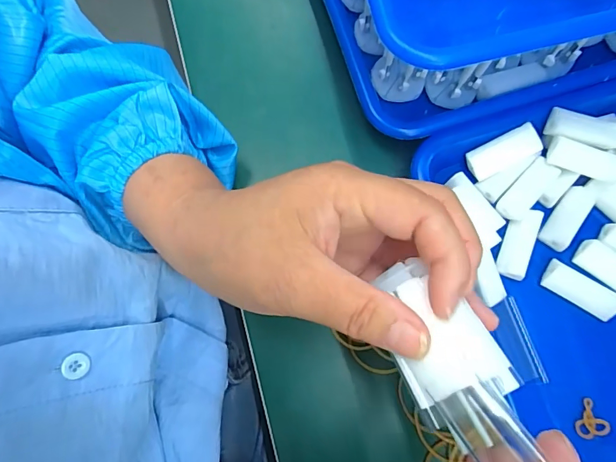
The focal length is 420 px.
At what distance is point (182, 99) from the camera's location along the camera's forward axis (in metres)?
0.254

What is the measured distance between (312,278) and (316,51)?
230mm

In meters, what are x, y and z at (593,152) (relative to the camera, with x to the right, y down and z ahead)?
(0.183, -0.050, 0.271)

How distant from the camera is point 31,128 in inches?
8.58

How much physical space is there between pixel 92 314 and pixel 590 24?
0.931 feet

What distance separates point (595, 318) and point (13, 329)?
323mm

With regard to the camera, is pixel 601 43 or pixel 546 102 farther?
pixel 601 43

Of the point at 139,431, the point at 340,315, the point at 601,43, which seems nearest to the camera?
the point at 340,315

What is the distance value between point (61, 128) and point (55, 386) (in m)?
0.128

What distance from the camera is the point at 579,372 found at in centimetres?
26.4

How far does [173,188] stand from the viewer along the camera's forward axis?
0.210m

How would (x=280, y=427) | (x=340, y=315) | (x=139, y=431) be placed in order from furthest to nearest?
(x=280, y=427) > (x=139, y=431) > (x=340, y=315)

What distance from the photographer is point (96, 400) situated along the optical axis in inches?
8.13

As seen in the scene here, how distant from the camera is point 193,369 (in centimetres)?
27.2

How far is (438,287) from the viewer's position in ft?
0.514

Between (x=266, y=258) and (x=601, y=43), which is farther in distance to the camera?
(x=601, y=43)

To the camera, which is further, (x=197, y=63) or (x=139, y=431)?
(x=197, y=63)

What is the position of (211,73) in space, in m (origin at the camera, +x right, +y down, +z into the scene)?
(-0.077, -0.125, 0.336)

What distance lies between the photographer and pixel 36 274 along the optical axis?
17.4 centimetres

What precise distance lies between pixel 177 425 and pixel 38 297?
0.123 meters

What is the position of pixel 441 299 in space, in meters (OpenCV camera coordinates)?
(0.050, 0.025, 0.156)

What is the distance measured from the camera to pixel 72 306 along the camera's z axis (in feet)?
0.637

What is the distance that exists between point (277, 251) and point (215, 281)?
0.034m
